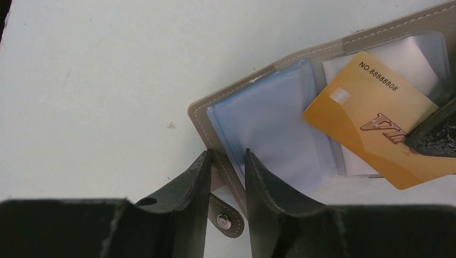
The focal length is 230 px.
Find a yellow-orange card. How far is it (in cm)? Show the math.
Location: (369, 107)
Opposite edges: (365, 160), (417, 90)
Apparent size = √((417 - 365)² + (160 - 90)²) = 87 px
Physical size ≈ 4.9 cm
Distance = focal length · physical size / apparent size = 230 · 4.9 / 87 = 13.0 cm
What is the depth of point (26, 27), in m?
0.106
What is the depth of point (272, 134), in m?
0.145
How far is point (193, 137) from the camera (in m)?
0.145
